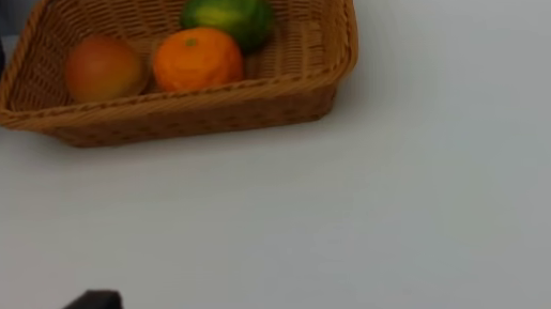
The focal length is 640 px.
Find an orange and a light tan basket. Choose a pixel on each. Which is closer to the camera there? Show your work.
Orange: at (198, 58), depth ≈ 52.0 cm
Light tan basket: at (56, 25), depth ≈ 61.0 cm
Depths: 52.0 < 61.0
Closer: orange
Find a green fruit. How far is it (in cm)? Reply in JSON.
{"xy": [229, 6], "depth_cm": 56.6}
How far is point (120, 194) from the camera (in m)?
0.52
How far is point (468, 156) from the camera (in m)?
0.50
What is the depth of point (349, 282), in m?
0.44
